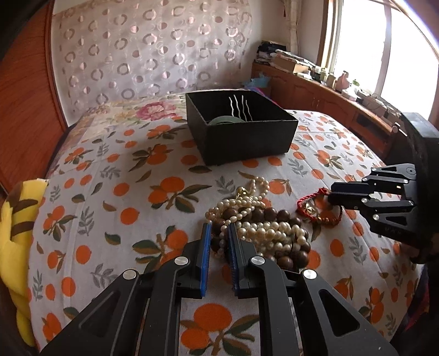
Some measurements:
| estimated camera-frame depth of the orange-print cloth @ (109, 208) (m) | 0.15 |
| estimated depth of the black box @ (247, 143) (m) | 0.20 |
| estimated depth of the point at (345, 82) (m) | 0.99 |
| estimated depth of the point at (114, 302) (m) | 0.05 |
